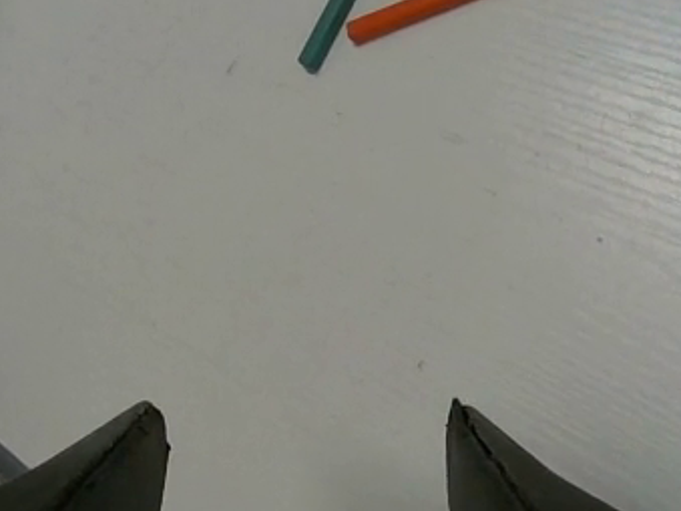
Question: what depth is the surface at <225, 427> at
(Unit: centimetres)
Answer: 30.6 centimetres.

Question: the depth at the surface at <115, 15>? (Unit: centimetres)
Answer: 36.1 centimetres.

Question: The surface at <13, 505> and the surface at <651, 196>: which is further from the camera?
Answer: The surface at <651, 196>.

